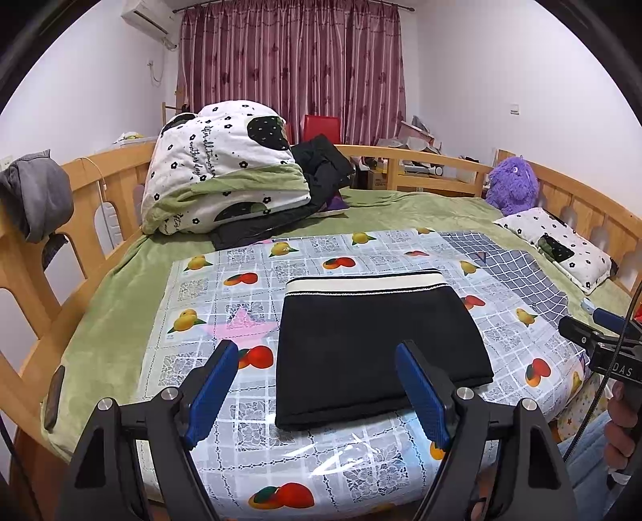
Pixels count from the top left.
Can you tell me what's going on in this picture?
A gripper with blue-padded jaws faces a folded black cloth on a fruit-patterned sheet, with bedding, a pillow and a purple plush item around it in a bedroom.
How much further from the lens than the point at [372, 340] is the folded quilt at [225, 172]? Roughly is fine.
approx. 321 mm
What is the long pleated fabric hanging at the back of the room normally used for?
It is used to cover a window to block light and give privacy.
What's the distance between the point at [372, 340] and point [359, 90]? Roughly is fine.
approx. 2619 mm
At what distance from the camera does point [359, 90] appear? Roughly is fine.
approx. 1975 mm
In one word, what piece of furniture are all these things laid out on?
Bed
